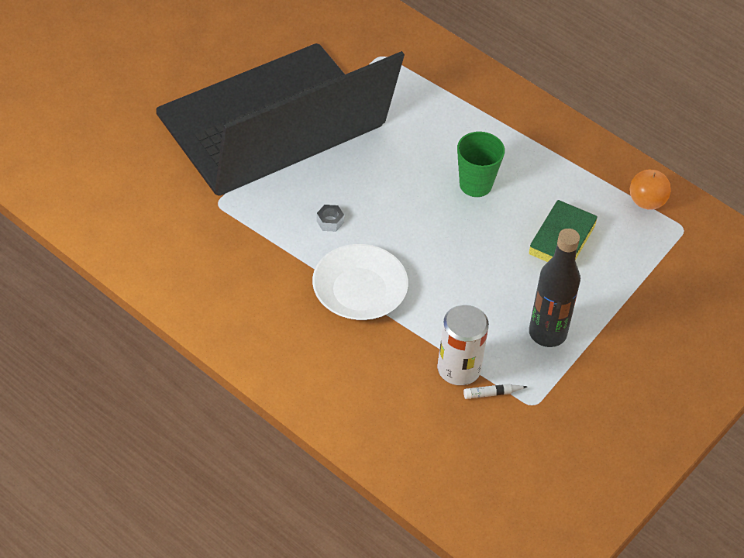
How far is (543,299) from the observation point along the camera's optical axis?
2.44 metres

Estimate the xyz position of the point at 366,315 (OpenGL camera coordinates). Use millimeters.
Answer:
(-9, -55, -2522)

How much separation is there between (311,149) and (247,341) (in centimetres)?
38.4

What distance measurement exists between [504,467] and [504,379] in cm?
15.5

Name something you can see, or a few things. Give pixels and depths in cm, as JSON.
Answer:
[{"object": "laptop", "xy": [280, 122], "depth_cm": 257.1}, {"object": "sponge", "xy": [557, 222], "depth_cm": 263.9}]

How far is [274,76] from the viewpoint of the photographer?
2828 millimetres

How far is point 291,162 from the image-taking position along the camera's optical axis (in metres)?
2.71

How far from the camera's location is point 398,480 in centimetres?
236.3

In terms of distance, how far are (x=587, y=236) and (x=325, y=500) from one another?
100.6 cm

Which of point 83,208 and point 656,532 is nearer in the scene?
point 83,208

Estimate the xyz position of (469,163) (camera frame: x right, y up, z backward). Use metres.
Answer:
(0.155, 0.183, -2.624)

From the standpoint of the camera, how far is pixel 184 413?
3493 mm

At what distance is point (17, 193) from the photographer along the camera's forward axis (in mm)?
2658

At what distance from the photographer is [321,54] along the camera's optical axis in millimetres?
2865

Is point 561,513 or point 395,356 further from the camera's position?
point 395,356

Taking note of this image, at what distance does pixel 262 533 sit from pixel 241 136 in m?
1.08

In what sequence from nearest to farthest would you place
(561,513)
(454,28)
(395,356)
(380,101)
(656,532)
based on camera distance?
1. (561,513)
2. (395,356)
3. (380,101)
4. (656,532)
5. (454,28)

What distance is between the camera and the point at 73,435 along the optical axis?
3446mm
